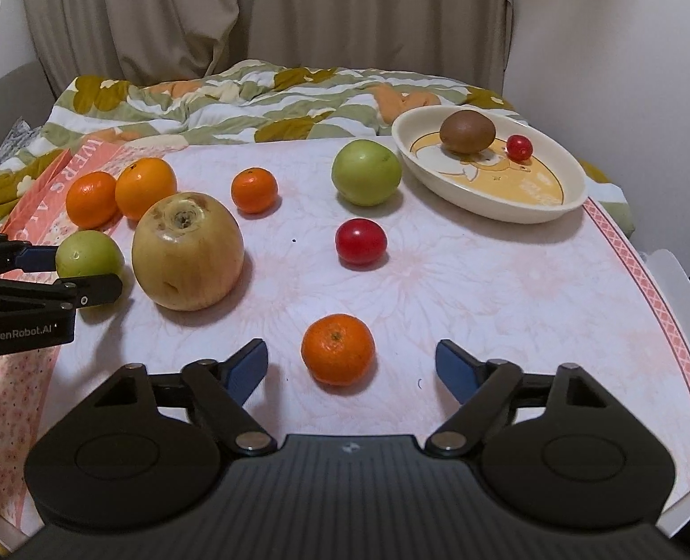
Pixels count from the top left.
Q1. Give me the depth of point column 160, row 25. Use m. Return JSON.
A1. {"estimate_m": 0.871}

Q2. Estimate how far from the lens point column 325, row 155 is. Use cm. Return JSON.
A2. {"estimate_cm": 31.3}

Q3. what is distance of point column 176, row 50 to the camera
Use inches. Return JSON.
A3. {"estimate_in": 38.9}

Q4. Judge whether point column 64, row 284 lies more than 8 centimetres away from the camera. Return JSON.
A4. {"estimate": true}

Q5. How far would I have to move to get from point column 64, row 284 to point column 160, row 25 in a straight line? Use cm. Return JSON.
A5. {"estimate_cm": 138.3}

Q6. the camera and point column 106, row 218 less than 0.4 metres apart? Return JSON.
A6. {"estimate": true}

